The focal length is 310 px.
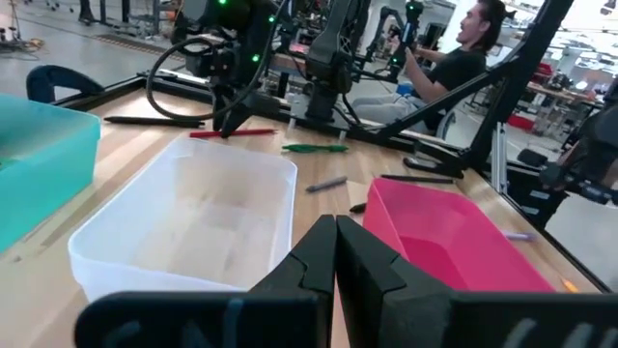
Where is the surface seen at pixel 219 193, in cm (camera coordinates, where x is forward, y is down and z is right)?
(36.4, 2.0, -10.6)

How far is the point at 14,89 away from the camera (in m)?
2.195

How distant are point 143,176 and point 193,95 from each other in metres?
0.450

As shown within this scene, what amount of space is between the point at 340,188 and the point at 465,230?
177mm

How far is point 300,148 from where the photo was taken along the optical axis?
1.817 ft

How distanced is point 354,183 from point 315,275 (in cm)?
43.8

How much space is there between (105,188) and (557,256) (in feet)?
1.958

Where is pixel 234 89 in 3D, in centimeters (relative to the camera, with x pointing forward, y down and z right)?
(43.5, -12.1, -10.7)

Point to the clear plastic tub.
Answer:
(193,222)

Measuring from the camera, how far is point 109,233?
218mm

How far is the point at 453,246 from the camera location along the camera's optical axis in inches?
14.98

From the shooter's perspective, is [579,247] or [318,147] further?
[579,247]

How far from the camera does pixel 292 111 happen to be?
0.668 metres

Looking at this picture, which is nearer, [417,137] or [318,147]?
[318,147]

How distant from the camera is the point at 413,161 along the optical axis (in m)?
0.626

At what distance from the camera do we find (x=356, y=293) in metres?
0.075

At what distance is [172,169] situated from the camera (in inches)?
12.47

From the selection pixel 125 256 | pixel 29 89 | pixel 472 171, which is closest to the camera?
pixel 125 256
